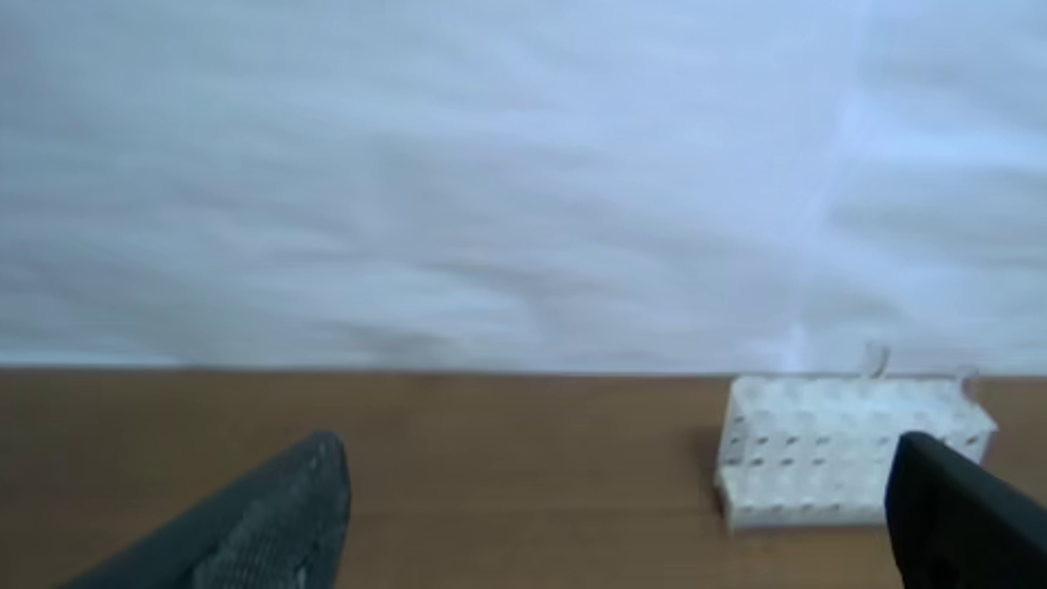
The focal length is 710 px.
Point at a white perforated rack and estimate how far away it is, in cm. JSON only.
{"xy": [815, 428], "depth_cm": 47.8}
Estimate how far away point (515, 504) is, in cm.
50.6
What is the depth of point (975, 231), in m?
0.655
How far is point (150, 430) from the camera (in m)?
0.545
